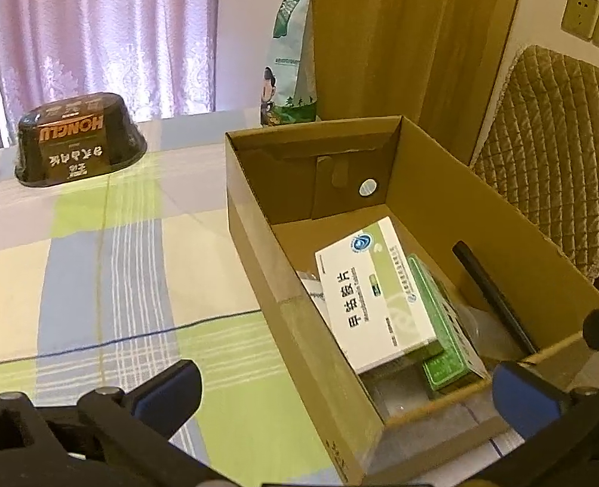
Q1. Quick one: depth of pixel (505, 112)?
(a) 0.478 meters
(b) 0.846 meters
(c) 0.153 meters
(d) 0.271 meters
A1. b

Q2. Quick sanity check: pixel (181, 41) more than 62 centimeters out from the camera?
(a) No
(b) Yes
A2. b

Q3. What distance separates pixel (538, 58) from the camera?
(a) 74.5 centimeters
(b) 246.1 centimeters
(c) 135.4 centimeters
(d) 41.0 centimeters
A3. a

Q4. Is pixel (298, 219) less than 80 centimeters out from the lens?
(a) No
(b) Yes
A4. b

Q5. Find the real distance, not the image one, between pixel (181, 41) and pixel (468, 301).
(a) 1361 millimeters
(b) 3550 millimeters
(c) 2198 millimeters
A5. a

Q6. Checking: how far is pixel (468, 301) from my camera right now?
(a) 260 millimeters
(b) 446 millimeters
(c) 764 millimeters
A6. b

